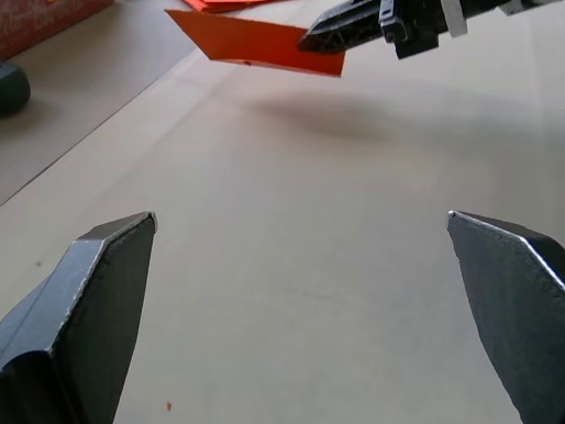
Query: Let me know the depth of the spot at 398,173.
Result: About 29.2 centimeters from the camera.
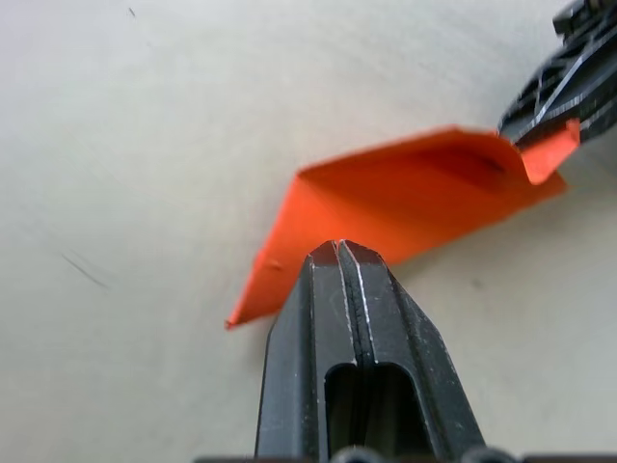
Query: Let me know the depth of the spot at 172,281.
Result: About 10.1 centimeters from the camera.
